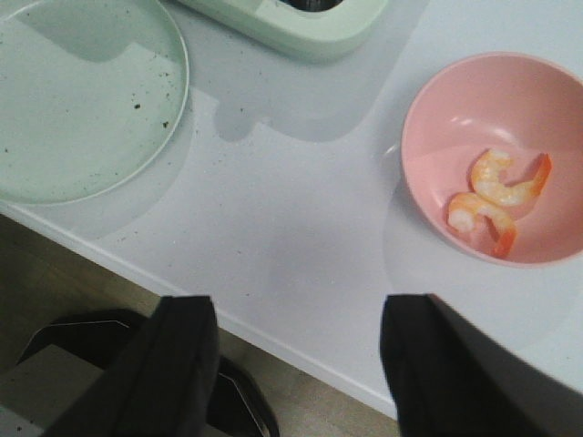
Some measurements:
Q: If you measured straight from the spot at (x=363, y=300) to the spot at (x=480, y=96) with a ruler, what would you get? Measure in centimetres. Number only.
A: 15.9
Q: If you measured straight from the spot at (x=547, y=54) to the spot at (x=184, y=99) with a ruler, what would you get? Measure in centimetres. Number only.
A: 28.2
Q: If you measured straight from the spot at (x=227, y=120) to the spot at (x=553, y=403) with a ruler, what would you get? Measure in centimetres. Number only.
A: 29.6
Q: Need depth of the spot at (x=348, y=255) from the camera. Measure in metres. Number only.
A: 0.309
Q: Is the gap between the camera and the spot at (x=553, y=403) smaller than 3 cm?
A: no
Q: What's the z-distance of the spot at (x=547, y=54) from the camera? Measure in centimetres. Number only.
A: 35.2
